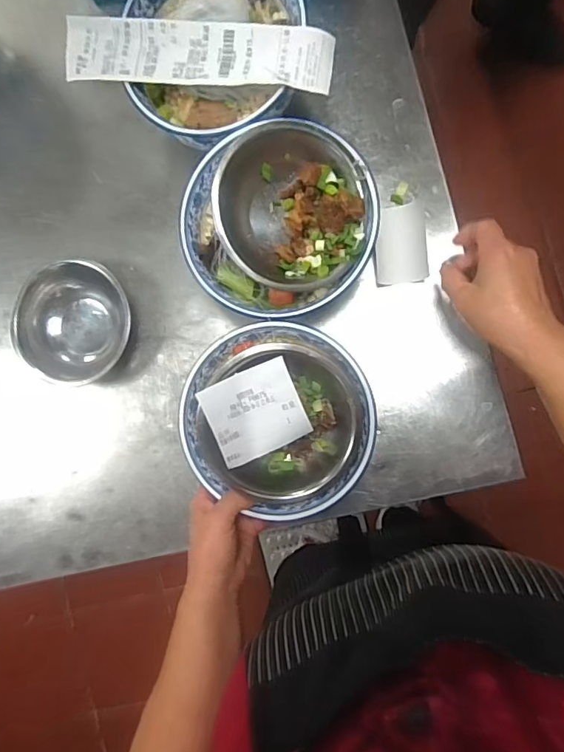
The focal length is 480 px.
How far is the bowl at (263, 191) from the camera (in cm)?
41.3
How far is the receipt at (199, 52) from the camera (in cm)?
43.4
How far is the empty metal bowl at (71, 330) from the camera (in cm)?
51.9
